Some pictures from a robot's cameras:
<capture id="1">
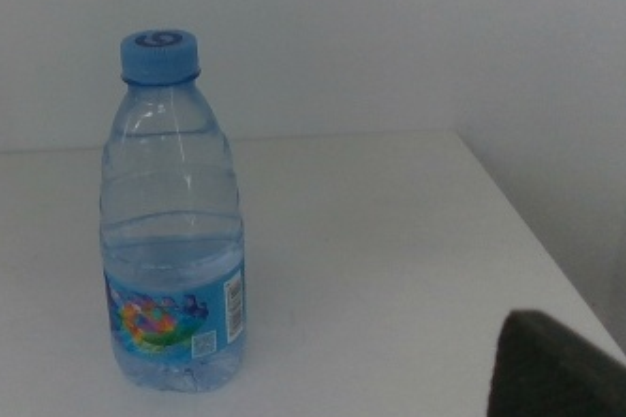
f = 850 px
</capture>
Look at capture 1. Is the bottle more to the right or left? Left.
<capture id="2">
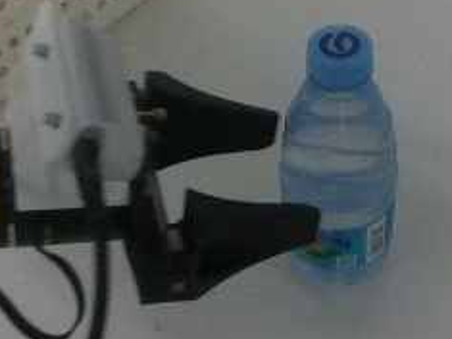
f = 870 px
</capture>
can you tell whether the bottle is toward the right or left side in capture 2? Right.
